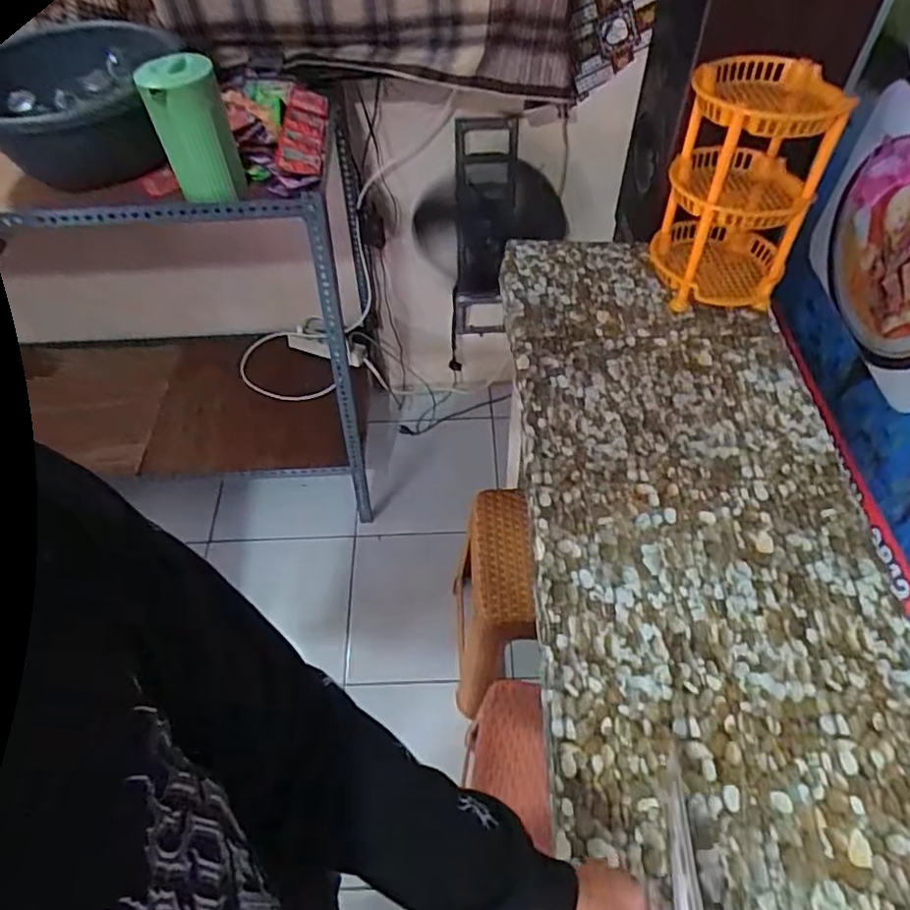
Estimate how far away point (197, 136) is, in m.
0.91
